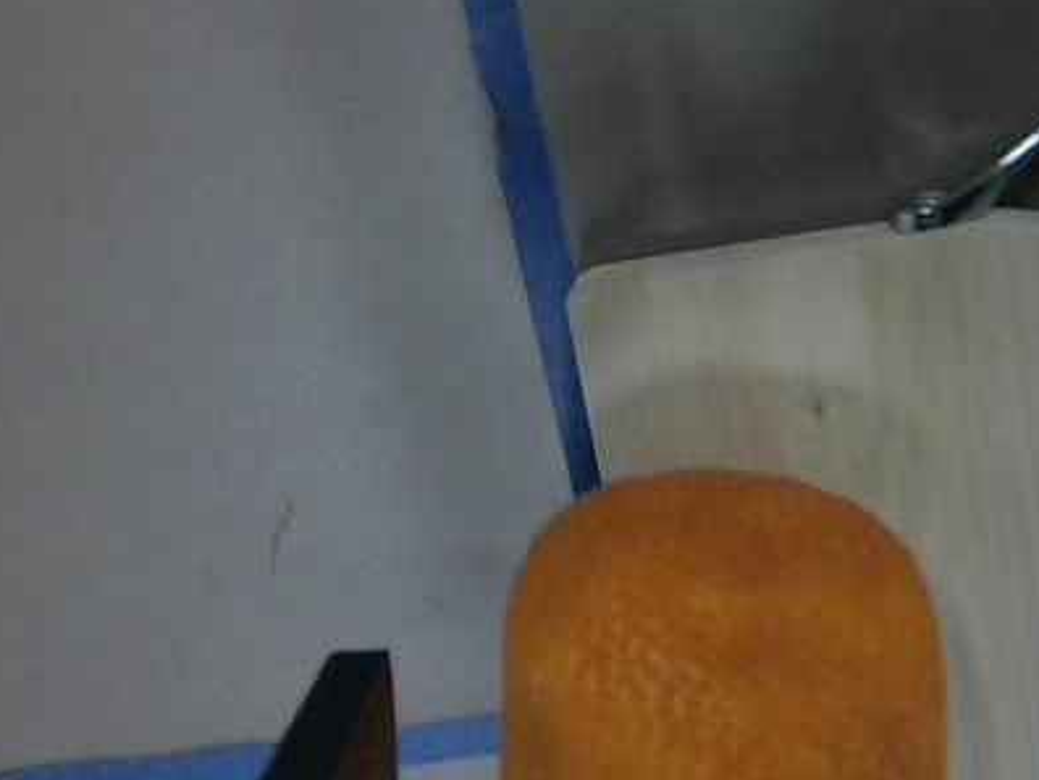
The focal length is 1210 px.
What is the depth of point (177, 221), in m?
0.221
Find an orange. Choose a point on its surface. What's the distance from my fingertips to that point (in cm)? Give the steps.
Where the fingertips would meet: pixel (754, 679), depth ≈ 16.0 cm
Orange: pixel (725, 660), depth ≈ 16.0 cm
Forward = object depth - fingertip depth = 16.0 - 16.0 = 0.0 cm
Right of the fingertips ≈ -0.4 cm
Down from the fingertips ≈ -0.3 cm
Straight-line distance = sqrt(forward^2 + right^2 + down^2) = sqrt(0.0^2 + (-0.4)^2 + (-0.3)^2) = 0.5 cm
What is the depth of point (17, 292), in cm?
22.7
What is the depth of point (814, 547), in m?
0.174
